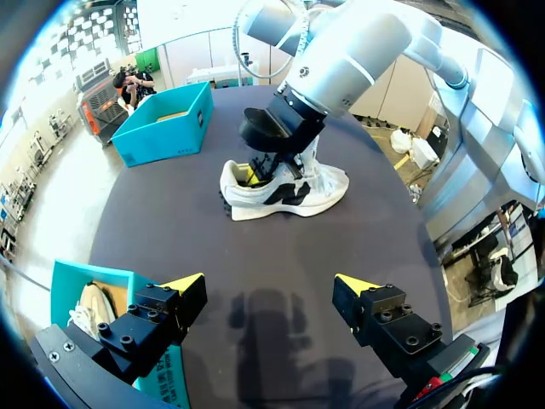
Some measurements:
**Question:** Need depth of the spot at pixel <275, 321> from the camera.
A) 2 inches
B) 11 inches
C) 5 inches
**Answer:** B)

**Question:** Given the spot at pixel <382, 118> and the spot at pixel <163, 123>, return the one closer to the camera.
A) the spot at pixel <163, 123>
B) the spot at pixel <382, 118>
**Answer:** A)

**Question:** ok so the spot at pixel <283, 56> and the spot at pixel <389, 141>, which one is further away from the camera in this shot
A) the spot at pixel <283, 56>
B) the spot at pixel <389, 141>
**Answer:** B)

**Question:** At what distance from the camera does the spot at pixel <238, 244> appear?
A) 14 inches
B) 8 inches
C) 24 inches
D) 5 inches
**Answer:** A)

